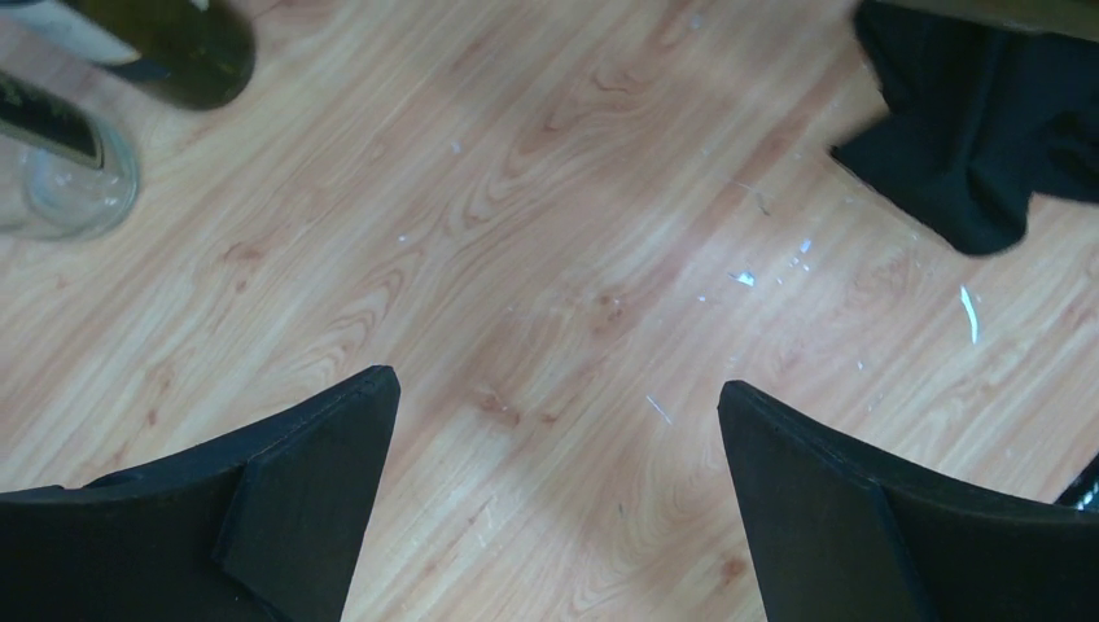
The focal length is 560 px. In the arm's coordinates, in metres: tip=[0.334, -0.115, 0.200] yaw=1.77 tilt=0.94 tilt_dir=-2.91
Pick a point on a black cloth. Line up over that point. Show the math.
Black cloth: pixel (986, 139)
Spot straight below the gripper: (576, 369)
Gap right in the picture ≈ 0.217 m
Gap up in the picture ≈ 0.126 m
Picture right, in the arm's axes = (cos(yaw), sin(yaw)) = (cos(1.77), sin(1.77)) = (-0.198, 0.980)
Picture up, in the arm's axes = (-sin(yaw), cos(yaw)) = (-0.980, -0.198)
Move = gap right * picture right + gap up * picture up = 0.217 * (-0.198, 0.980) + 0.126 * (-0.980, -0.198) = (-0.166, 0.188) m
New position = tip + move = (0.334, -0.115) + (-0.166, 0.188) = (0.168, 0.073) m
Length of the move = sqrt((-0.166)^2 + 0.188^2) = 0.251 m
Lined up to begin with (within 0.02 m)? 0.251 >= 0.02, so no
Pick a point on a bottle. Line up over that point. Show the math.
Bottle: pixel (66, 156)
Spot straight below the gripper: (576, 369)
Gap right in the picture ≈ -0.262 m
Gap up in the picture ≈ 0.107 m
Picture right, in the arm's axes = (cos(yaw), sin(yaw)) = (cos(1.77), sin(1.77)) = (-0.198, 0.980)
Picture up, in the arm's axes = (-sin(yaw), cos(yaw)) = (-0.980, -0.198)
Move = gap right * picture right + gap up * picture up = -0.262 * (-0.198, 0.980) + 0.107 * (-0.980, -0.198) = (-0.053, -0.278) m
New position = tip + move = (0.334, -0.115) + (-0.053, -0.278) = (0.281, -0.393) m
Length of the move = sqrt((-0.053)^2 + (-0.278)^2) = 0.283 m
Lined up to begin with (within 0.02 m)? 0.283 >= 0.02, so no
